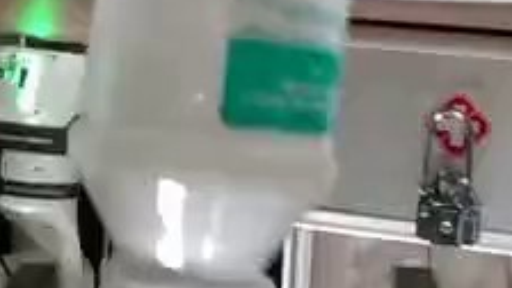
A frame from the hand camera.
- How wide is the green label from the gripper's point of view?
- 14 mm
